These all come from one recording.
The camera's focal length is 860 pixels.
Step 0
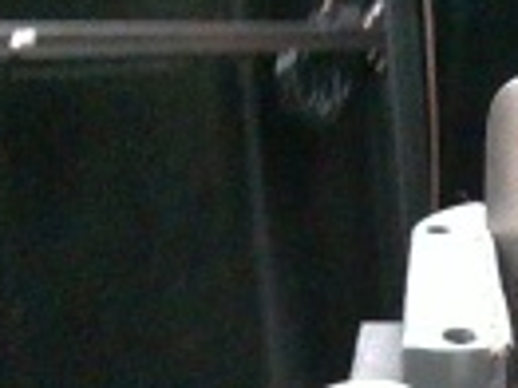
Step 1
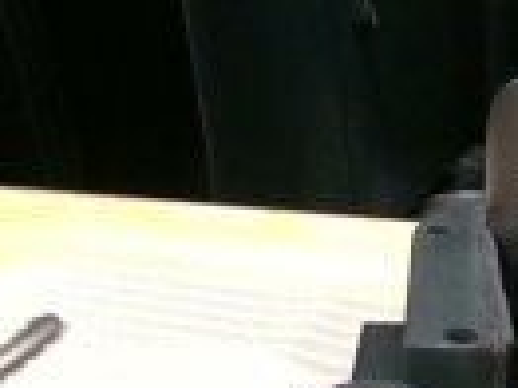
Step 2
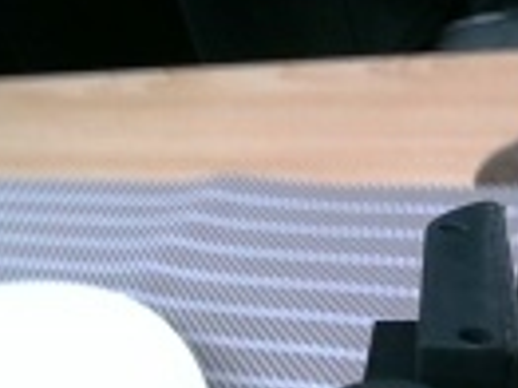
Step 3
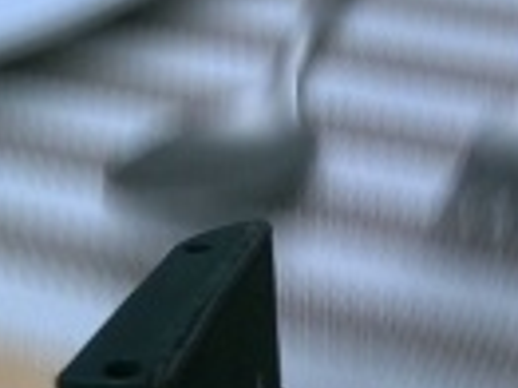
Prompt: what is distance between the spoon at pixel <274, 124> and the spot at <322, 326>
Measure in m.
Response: about 0.05 m

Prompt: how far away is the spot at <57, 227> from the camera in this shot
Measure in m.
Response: about 0.18 m

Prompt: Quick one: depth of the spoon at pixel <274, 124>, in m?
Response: about 0.19 m

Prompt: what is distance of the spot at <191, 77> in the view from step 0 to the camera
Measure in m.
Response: about 1.45 m

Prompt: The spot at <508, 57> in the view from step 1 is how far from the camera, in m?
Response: about 2.02 m

